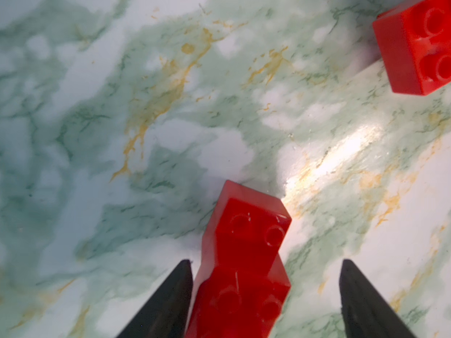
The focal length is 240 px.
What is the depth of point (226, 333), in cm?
8.2
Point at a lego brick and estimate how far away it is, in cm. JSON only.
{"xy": [238, 303], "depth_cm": 8.1}
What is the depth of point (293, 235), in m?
0.14
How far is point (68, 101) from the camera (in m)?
0.10
